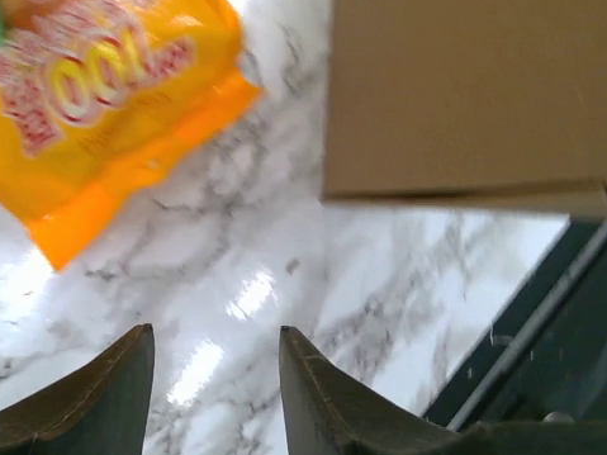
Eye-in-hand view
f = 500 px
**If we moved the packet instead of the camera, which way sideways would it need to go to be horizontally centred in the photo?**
Right

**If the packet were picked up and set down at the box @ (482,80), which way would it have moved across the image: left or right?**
Right

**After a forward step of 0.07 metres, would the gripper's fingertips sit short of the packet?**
Yes

